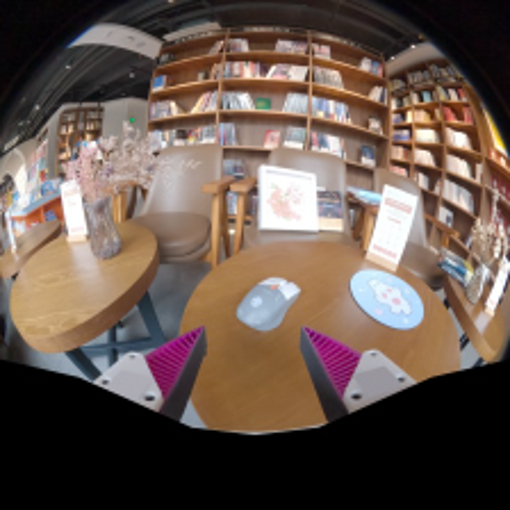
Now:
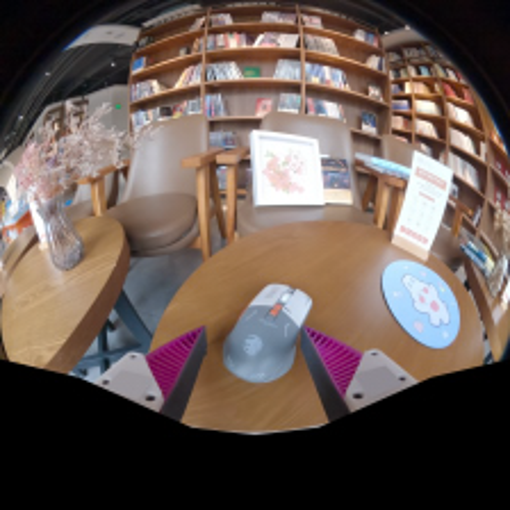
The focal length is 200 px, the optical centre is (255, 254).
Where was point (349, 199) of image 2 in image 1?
[340, 227]
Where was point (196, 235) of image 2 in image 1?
[208, 250]
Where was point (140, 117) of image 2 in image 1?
[156, 136]
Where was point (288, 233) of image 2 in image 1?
[283, 247]
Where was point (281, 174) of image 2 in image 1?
[282, 203]
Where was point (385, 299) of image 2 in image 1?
[352, 293]
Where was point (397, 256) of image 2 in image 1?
[368, 267]
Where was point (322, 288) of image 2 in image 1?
[304, 282]
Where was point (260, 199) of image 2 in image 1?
[264, 223]
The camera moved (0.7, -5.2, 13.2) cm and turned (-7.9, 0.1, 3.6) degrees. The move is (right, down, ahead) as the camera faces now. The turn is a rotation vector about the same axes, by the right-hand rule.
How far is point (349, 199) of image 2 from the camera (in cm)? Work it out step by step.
In image 1: (340, 227)
Lens distortion: too large to triangulate
Depth by eye ≈ 76.7 cm
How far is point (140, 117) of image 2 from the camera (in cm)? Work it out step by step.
In image 1: (156, 136)
Lens distortion: too large to triangulate
Depth by eye ≈ 136.4 cm
